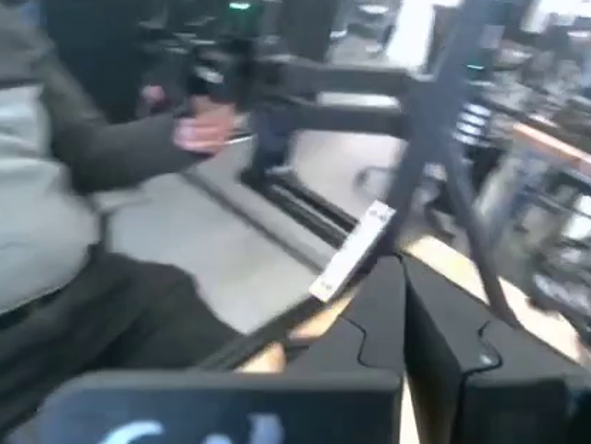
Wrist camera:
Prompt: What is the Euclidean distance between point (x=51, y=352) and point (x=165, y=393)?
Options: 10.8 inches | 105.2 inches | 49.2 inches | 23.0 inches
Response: 23.0 inches

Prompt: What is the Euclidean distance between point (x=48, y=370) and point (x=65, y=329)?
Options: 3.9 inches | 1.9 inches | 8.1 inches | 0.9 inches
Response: 1.9 inches

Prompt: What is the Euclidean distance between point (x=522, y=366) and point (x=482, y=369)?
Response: 0.2 inches

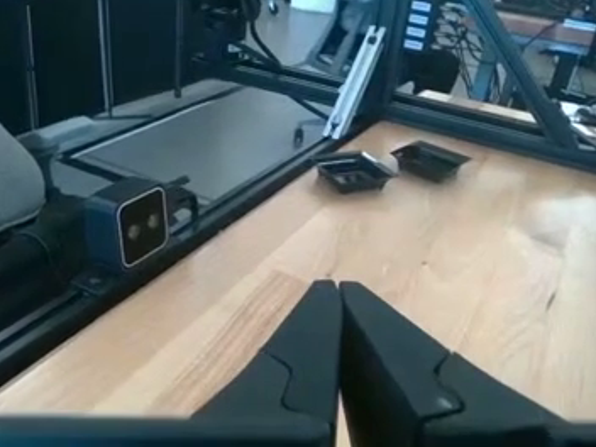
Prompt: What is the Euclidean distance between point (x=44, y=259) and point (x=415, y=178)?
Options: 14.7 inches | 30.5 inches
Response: 14.7 inches

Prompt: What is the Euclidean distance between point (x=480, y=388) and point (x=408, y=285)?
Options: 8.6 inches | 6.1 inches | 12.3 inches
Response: 12.3 inches

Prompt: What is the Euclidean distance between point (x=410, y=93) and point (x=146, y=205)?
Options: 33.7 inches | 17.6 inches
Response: 17.6 inches

